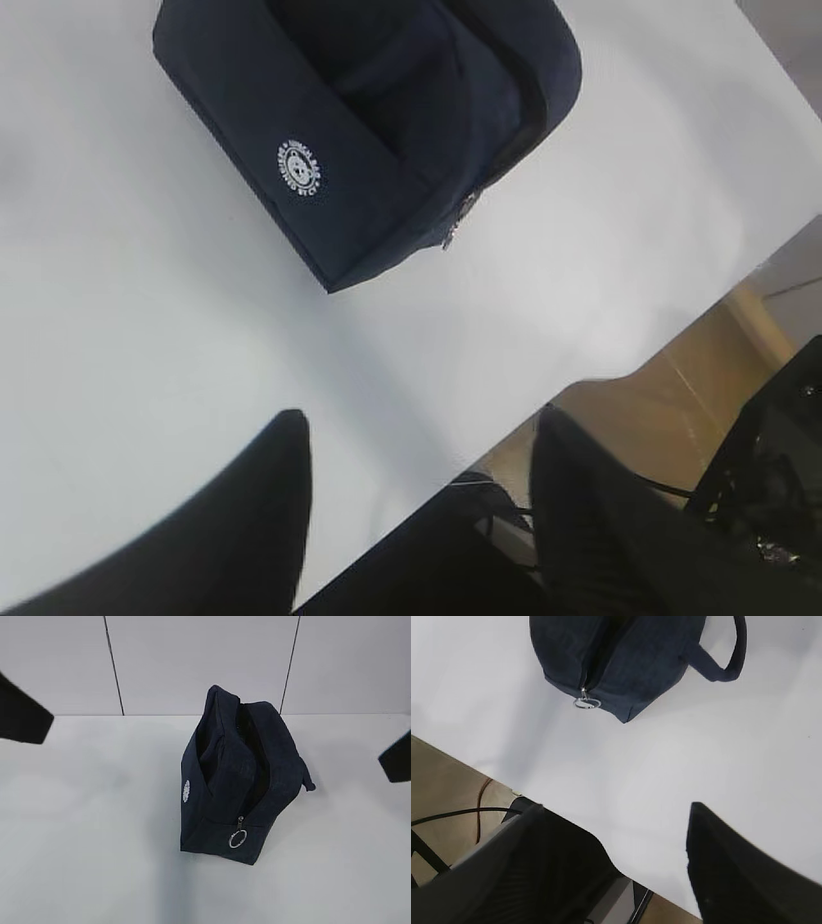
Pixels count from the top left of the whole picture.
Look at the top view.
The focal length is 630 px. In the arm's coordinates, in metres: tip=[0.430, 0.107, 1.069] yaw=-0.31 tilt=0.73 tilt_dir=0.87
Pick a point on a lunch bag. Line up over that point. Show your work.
Lunch bag: pixel (374, 154)
Spot straight below the gripper: (261, 477)
Offset right in the image ≈ 0.040 m
Offset up in the image ≈ 0.179 m
Image right, in the arm's axes = (cos(yaw), sin(yaw)) = (cos(-0.31), sin(-0.31)) = (0.952, -0.305)
Image up, in the arm's axes = (-sin(yaw), cos(yaw)) = (0.305, 0.952)
Move = offset right × image right + offset up × image up = 0.040 × (0.952, -0.305) + 0.179 × (0.305, 0.952) = (0.093, 0.158) m
New position = tip + move = (0.430, 0.107) + (0.093, 0.158) = (0.523, 0.265) m
Length of the move = √(0.093² + 0.158²) = 0.183 m
Lined up already (within 0.02 m)? 0.183 ≥ 0.02, so no
